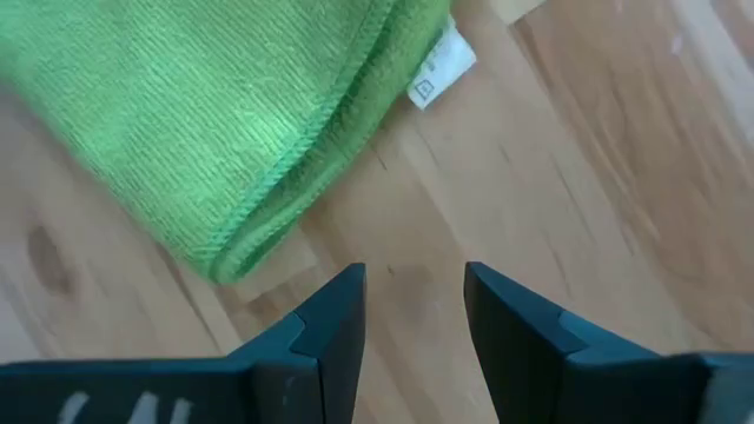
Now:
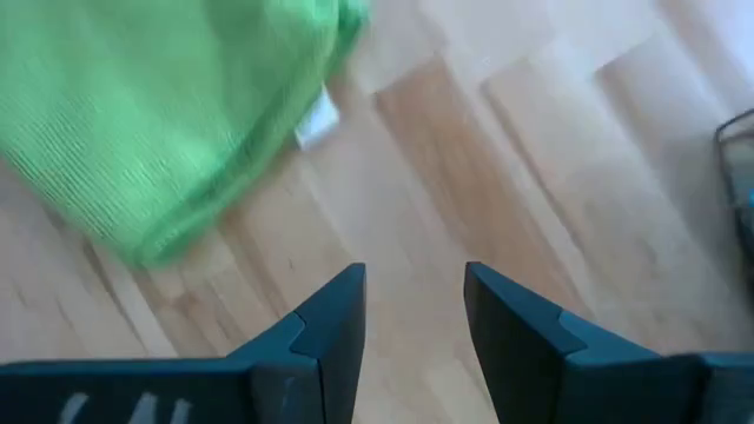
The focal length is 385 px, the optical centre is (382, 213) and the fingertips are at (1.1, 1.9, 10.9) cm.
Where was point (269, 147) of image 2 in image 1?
[370, 116]
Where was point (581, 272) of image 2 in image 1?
out of view
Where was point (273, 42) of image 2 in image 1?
out of view
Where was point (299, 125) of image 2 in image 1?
[416, 78]
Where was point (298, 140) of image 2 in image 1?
[413, 99]
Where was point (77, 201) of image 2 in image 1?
[144, 199]
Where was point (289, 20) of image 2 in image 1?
out of view
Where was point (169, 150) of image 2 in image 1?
[242, 130]
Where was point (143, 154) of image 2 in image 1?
[212, 139]
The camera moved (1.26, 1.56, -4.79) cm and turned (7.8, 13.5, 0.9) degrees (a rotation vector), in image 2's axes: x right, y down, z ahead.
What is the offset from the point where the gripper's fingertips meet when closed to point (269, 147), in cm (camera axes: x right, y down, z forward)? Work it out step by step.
Same point in image 1: (370, 116)
Lens distortion: small
With the camera's turn undone = (370, 116) rotated by (-7.8, -13.5, -0.9) degrees = (277, 169)
Disparity in y = 169 - 147 = 22 px
Pixels from centre = 169 - 213 = -44 px
Depth = (focal length * move down - pixels from centre * move ahead) / disparity = (385 * 1.56 - (-44) * (-4.79)) / 22 = (600.6 - 210.76) / 22 = 389.84 / 22 = 17.7 cm
Right of the camera = (x - centre x) * depth / focal length = (269 - 382) * 17.7 / 385 = -5.2 cm
Down from the camera = (y - centre y) * depth / focal length = (147 - 213) * 17.7 / 385 = -3.0 cm
From the fingertips = (right, down, depth) - fingertips = (-5.2, -3.0, 17.7) - (1.1, 1.9, 10.9) = (-6.3, -4.9, 6.8) cm
Between the fingers? no
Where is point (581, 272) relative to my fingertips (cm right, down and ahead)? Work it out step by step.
Same point in image 1: out of view, so can't triangulate
Depth by eye: about 17.0 cm
Right of the camera = (x - centre x) * depth / focal length = (581 - 382) * 17.0 / 385 = 8.8 cm
Down from the camera = (y - centre y) * depth / focal length = (272 - 213) * 17.0 / 385 = 2.6 cm
From the fingertips = (right, down, depth) - fingertips = (8.8, 2.6, 17.0) - (1.1, 1.9, 10.9) = (7.7, 0.7, 6.1) cm
Between the fingers? no
